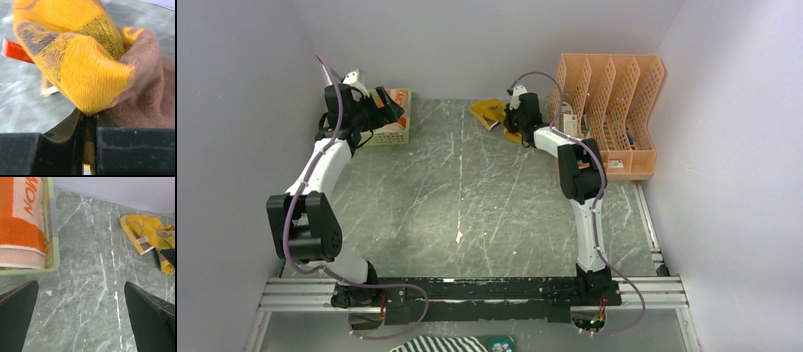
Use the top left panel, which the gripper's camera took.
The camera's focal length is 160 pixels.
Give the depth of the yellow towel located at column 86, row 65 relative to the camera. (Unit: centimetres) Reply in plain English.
About 9.6 cm from the camera.
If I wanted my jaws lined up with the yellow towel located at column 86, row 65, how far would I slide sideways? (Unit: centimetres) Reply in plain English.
Close to 0.1 cm to the left.
